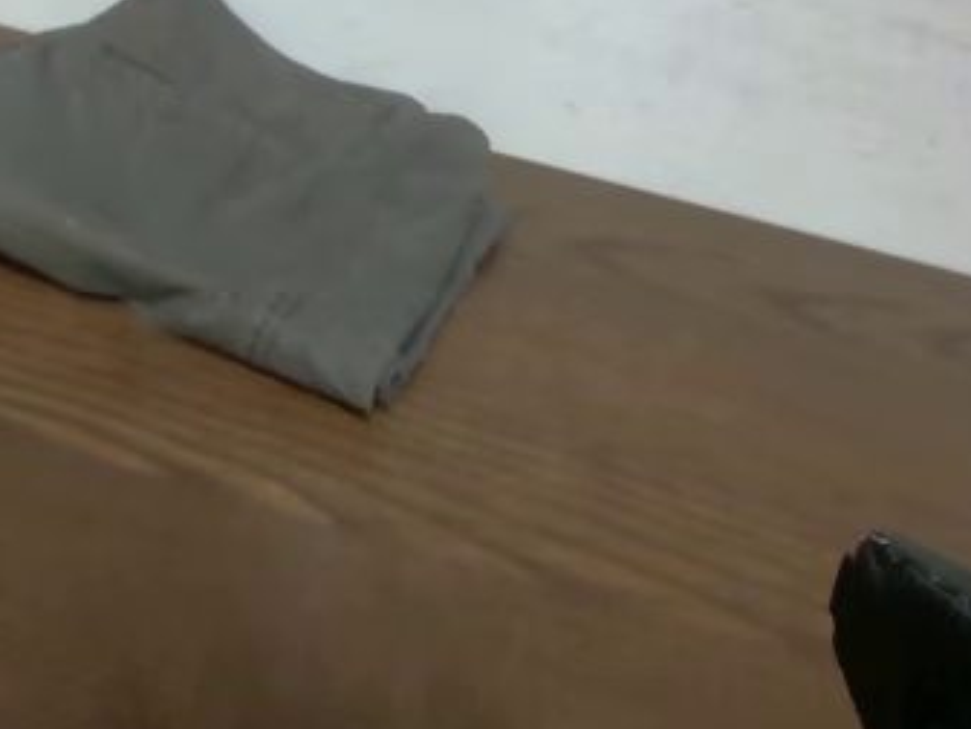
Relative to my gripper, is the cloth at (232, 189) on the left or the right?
Left.
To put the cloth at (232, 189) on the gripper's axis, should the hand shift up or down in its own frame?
Down.
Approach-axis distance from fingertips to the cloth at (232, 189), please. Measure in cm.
34.2 cm.
